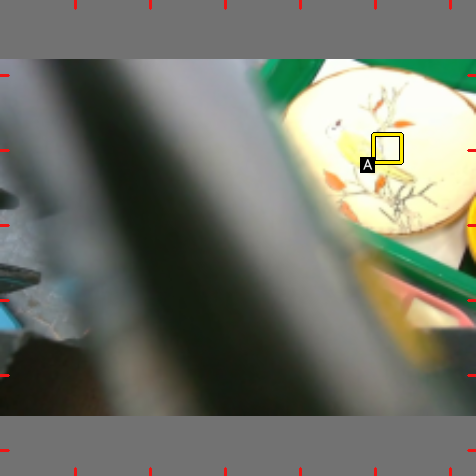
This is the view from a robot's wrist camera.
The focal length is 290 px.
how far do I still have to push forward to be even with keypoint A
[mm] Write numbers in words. one hundred eighty-one millimetres
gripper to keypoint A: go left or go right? right
